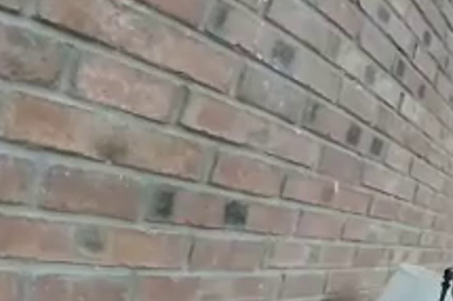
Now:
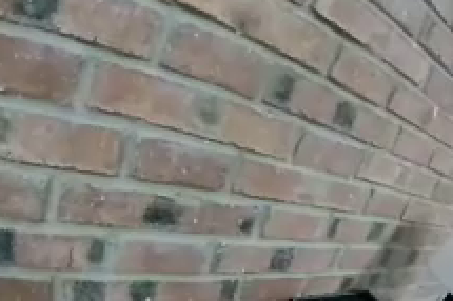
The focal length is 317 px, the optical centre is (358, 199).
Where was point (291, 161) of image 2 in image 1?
[187, 268]
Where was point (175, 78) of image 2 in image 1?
[55, 217]
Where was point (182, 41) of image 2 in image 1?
[54, 181]
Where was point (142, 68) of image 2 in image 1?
[23, 213]
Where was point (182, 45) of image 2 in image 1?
[55, 185]
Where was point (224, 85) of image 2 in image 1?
[103, 213]
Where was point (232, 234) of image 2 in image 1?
out of view
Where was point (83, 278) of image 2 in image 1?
out of view
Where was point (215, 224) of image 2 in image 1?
out of view
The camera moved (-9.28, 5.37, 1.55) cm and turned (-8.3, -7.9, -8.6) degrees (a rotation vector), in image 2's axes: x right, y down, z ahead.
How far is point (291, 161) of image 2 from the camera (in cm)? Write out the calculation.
Match in image 1: (187, 268)
Lens distortion: too large to triangulate
Estimated depth ~ 41.7 cm
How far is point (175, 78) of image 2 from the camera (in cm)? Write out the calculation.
Match in image 1: (55, 217)
Lens distortion: too large to triangulate
Estimated depth ~ 28.0 cm
